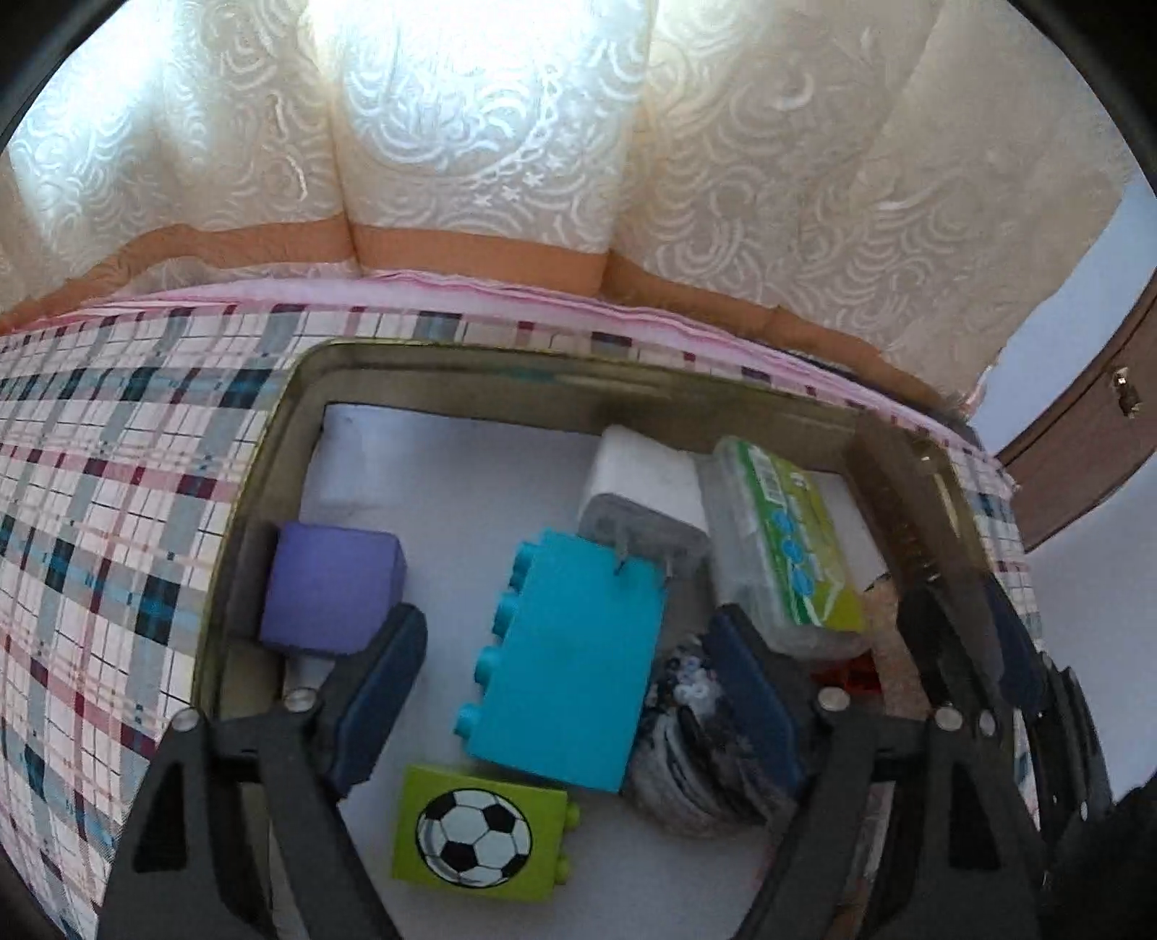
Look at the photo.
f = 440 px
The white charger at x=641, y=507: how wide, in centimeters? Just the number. 3.6
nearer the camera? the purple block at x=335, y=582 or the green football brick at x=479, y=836 green football brick
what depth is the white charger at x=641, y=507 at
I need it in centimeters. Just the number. 11.8
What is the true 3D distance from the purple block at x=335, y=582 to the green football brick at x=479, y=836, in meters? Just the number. 0.077
